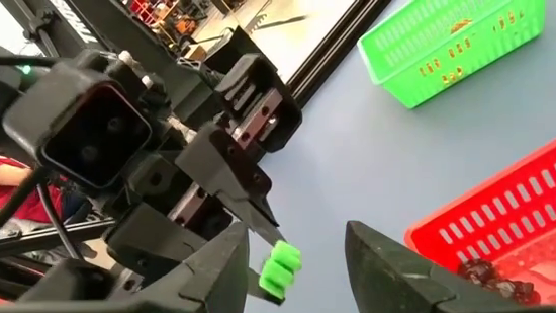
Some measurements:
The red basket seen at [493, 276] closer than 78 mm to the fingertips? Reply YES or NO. NO
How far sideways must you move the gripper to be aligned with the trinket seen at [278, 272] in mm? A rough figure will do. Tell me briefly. It's 6 mm to the left.
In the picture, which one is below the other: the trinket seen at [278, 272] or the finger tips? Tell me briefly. The trinket seen at [278, 272] appears below the finger tips in the picture.
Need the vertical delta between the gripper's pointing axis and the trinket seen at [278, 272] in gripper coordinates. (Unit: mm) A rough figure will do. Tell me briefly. Roughly 17 mm down.
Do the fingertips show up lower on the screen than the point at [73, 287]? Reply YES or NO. NO.
